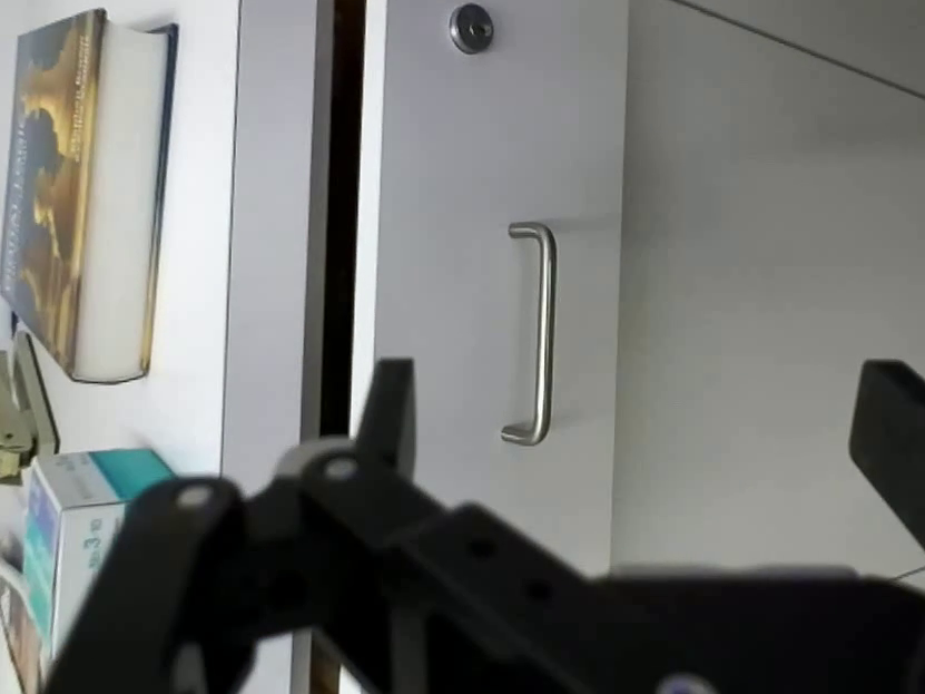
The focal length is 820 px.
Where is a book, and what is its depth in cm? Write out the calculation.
Pixel: (88, 194)
Endpoints: (69, 376), (100, 9)
Apparent span = sqrt((100 - 69)^2 + (376 - 9)^2) = 368 px
Actual span ≈ 19.5 cm
Distance from the camera = focal length * actual span / apparent span = 820 * 19.5 / 368 = 43.5 cm
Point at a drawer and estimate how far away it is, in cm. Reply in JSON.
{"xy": [472, 194], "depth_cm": 39.5}
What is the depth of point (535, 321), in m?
0.423
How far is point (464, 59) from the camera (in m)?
0.392
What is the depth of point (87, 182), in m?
0.427
